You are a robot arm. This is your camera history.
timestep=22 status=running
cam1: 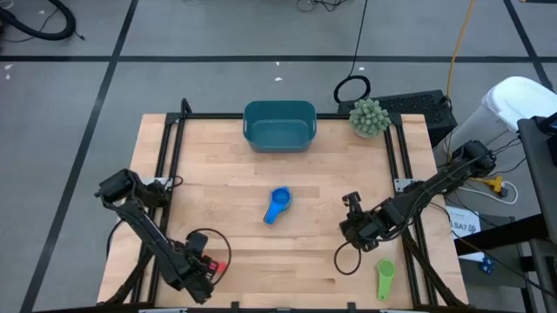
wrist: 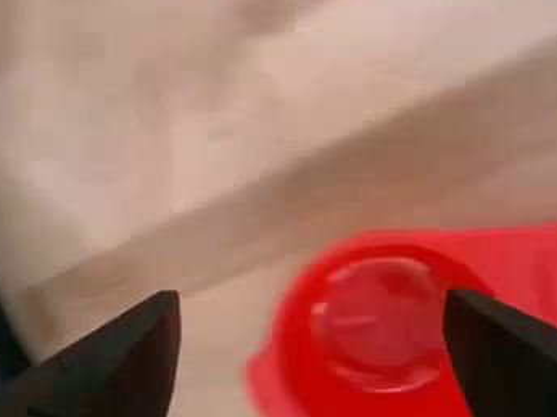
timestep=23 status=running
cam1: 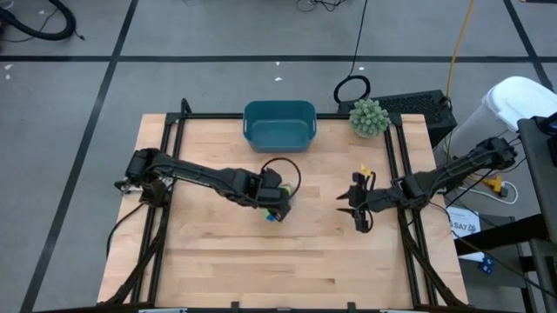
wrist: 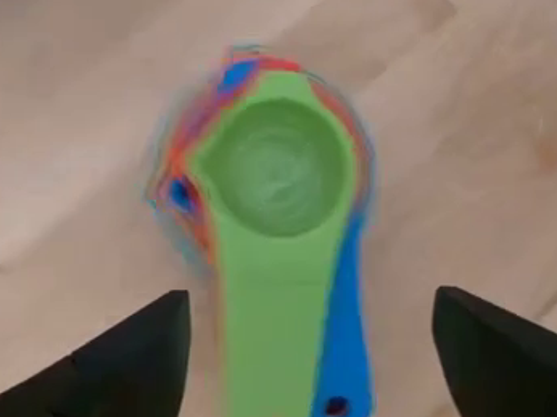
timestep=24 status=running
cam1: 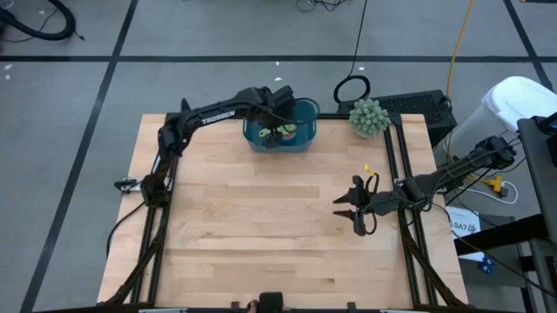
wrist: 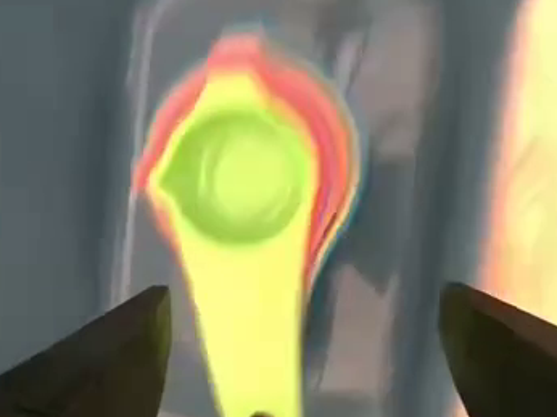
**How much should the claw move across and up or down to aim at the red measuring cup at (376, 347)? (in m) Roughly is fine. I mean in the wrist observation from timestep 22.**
Jog 0.02 meters to the right and 0.03 meters down.

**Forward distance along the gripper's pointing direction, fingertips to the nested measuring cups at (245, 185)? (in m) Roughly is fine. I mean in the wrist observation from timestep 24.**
About 0.06 meters along the axis.

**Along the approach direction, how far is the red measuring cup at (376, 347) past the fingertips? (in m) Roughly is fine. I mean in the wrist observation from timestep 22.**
About 0.04 meters along the axis.

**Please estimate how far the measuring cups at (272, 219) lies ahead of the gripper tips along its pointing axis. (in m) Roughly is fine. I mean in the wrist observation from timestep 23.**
That'd be 0.08 meters.

